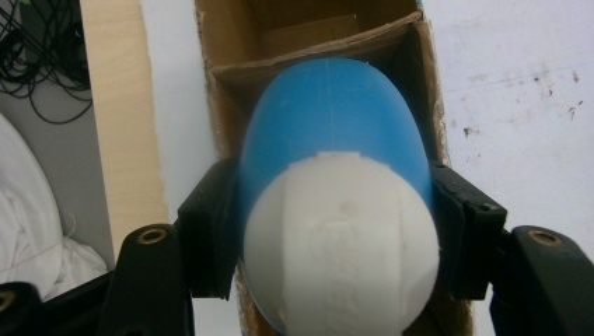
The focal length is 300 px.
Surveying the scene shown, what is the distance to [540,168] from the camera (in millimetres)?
269

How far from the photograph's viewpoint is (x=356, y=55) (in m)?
0.143

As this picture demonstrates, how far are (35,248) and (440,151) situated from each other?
47.73 inches

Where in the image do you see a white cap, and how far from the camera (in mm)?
(342, 245), 56 mm

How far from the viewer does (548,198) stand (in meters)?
0.268

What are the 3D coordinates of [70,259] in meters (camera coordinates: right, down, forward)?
(-0.704, 0.289, 0.941)

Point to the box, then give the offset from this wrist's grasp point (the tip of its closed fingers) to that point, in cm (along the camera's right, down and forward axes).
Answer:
(294, 35), offset (-1.2, -13.5, 18.2)

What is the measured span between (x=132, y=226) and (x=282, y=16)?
26.5cm

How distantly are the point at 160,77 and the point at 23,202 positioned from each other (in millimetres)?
980

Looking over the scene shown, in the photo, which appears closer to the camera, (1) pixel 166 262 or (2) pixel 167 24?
(1) pixel 166 262

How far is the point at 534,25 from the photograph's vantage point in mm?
273

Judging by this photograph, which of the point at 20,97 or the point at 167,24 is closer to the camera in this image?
the point at 167,24

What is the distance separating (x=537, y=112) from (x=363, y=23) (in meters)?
0.176

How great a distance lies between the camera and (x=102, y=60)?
33.7cm

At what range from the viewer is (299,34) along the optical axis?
0.294 m

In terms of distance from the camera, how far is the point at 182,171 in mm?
312

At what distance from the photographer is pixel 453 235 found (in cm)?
7.8

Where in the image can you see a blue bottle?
(329, 132)

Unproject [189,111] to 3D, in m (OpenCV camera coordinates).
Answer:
(-0.109, -0.058, 0.313)

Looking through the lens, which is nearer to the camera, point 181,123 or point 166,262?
point 166,262
